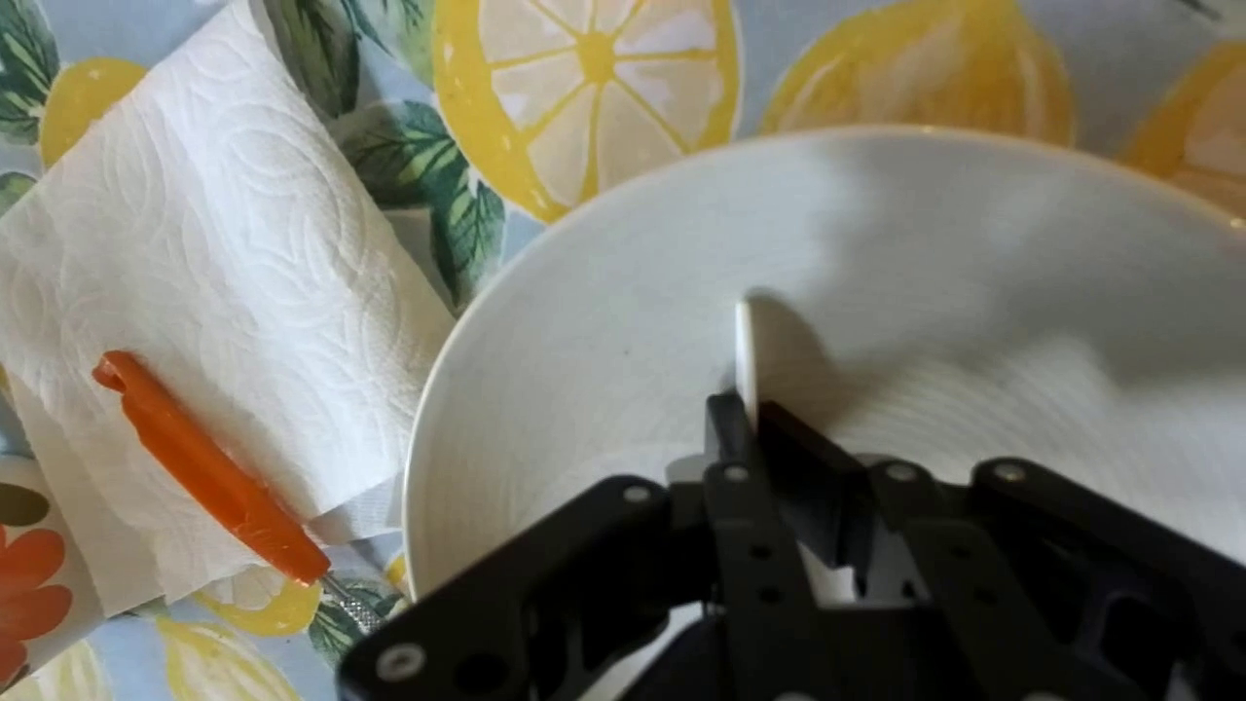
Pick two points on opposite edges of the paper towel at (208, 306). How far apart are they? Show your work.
Real size ≈ 14.0 cm
Opposite edges: (118, 102), (303, 521)
Size in pixels = √((303 − 118)² + (521 − 102)²) = 458 px
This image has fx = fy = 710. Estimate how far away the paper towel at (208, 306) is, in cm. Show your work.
Distance from the camera = focal length × real size / size in pixels = 710 × 14.0 / 458 = 21.7 cm
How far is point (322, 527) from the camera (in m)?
0.241
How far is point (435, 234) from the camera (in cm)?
19.2
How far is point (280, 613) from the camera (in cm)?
26.4
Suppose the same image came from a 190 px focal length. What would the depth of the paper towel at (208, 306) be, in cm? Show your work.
Distance from the camera = focal length × real size / size in pixels = 190 × 14.0 / 458 = 5.8 cm
